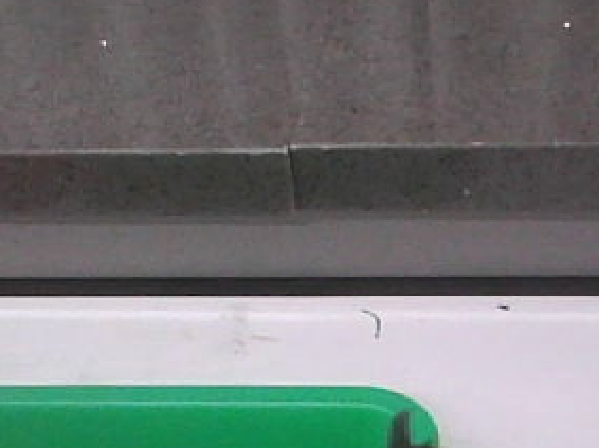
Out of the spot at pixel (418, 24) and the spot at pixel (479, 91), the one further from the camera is the spot at pixel (418, 24).
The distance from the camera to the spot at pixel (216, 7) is 28.5 inches.
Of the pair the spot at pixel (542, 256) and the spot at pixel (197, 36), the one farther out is the spot at pixel (197, 36).
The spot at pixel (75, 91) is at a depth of 24.4 inches.
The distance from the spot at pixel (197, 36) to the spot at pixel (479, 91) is 8.0 inches.
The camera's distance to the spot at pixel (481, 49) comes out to 24.5 inches.
